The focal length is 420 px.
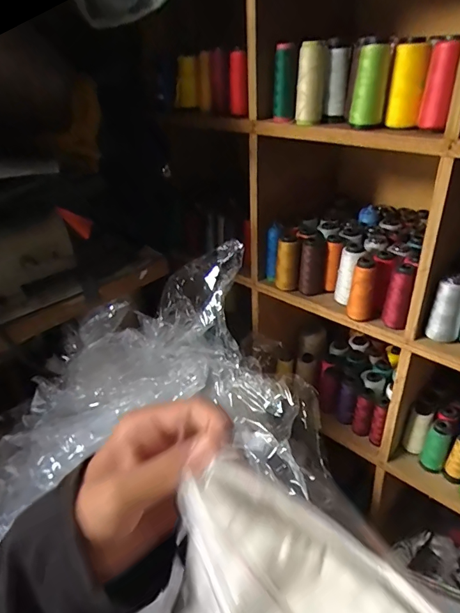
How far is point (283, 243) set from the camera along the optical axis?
81.8 centimetres

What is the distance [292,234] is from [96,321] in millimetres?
418

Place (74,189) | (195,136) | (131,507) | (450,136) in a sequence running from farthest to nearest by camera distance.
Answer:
(195,136)
(74,189)
(450,136)
(131,507)

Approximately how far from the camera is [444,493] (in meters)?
0.814

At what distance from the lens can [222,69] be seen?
77.4 centimetres

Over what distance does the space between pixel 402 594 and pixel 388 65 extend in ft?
2.103

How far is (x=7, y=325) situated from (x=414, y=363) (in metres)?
0.699

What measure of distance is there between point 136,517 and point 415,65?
2.090 feet

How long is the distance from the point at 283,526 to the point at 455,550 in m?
1.004

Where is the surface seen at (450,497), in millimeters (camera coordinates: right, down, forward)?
(421, 366, 803)

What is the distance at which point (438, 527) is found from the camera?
104.6cm

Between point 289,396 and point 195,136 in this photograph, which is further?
point 195,136

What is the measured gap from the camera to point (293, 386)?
2.623 ft

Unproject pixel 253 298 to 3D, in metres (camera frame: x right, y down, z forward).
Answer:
(0.053, -0.018, 0.936)

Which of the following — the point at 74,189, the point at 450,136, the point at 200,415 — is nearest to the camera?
the point at 200,415

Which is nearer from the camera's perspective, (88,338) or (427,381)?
(88,338)

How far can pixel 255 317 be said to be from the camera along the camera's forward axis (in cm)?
96.1

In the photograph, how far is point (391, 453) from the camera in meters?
0.885

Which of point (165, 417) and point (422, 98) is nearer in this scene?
point (165, 417)

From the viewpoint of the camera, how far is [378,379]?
3.068ft

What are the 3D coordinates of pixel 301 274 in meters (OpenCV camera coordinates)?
(0.142, -0.063, 0.835)

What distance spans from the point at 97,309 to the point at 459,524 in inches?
39.41

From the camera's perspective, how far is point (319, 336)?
107.7 centimetres
